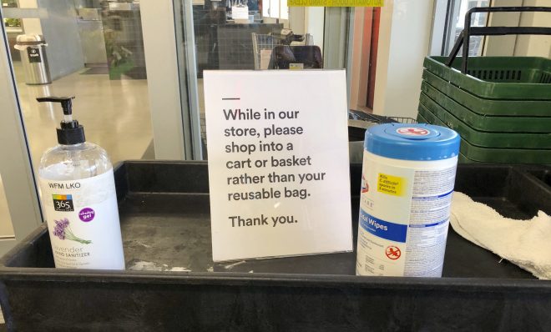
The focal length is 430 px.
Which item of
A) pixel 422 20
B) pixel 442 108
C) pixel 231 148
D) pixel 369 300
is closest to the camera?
pixel 369 300

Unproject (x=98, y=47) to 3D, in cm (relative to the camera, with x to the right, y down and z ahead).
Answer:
(-92, -62, 223)

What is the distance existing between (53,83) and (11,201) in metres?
1.16

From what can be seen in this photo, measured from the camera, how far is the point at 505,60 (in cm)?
119

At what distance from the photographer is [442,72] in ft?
3.42

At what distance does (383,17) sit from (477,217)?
2.04m

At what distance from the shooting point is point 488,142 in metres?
0.89

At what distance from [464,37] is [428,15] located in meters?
1.55

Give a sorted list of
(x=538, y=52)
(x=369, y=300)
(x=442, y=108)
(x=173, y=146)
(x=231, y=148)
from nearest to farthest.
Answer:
1. (x=369, y=300)
2. (x=231, y=148)
3. (x=442, y=108)
4. (x=538, y=52)
5. (x=173, y=146)

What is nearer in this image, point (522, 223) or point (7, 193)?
point (522, 223)

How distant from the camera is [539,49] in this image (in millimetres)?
1511

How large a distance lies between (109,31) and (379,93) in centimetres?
159

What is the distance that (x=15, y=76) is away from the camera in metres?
1.87

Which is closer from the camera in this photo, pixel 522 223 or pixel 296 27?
pixel 522 223

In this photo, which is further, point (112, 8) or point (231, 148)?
point (112, 8)

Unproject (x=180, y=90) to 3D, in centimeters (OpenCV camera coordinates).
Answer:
(-39, -31, 179)

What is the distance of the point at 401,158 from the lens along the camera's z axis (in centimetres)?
53

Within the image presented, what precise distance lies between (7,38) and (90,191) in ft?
5.22

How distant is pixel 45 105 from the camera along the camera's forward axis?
121 inches

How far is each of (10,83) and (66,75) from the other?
1126 mm

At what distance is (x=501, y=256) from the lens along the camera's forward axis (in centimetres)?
70

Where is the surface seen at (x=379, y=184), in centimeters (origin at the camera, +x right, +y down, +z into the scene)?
(14, 2, 56)

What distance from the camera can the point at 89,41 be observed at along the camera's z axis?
2211 millimetres
